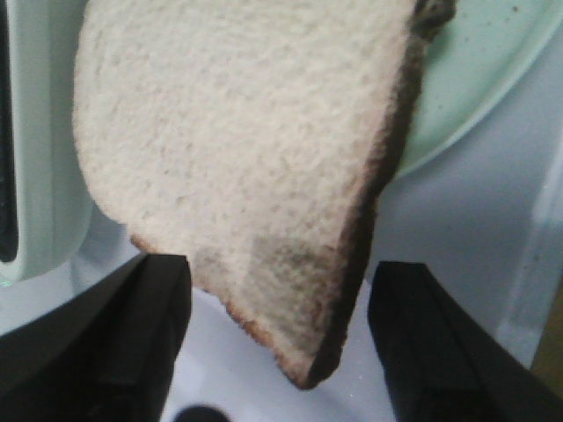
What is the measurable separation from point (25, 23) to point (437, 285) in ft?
0.609

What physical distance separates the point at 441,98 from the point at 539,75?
2.5 cm

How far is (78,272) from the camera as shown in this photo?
1.000 feet

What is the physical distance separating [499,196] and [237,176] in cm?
7.9

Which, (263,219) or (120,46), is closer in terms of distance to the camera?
(263,219)

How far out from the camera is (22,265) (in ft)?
0.698

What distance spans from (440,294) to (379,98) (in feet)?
0.163

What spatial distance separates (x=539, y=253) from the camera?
0.417ft

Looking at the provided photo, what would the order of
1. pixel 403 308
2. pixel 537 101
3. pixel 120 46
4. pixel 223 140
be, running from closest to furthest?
pixel 403 308
pixel 537 101
pixel 223 140
pixel 120 46

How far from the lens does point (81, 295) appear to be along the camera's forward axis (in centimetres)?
9.0

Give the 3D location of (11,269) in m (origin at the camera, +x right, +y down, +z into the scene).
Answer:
(-0.132, 0.037, 0.214)

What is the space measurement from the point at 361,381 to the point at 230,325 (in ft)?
0.233

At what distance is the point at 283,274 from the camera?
0.128 meters

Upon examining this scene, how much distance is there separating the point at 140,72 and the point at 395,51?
100mm

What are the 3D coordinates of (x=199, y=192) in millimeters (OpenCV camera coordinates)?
(-29, 0, 150)

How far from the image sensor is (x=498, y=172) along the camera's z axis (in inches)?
5.07

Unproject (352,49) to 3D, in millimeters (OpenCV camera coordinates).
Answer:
(18, -37, 113)

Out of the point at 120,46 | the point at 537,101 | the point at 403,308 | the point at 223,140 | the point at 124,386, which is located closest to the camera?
the point at 124,386

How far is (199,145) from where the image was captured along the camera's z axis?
0.150 m

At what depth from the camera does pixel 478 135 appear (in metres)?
0.130

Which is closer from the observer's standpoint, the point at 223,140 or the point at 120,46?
the point at 223,140

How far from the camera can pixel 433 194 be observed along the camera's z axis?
0.464 ft

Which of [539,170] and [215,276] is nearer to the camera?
[539,170]
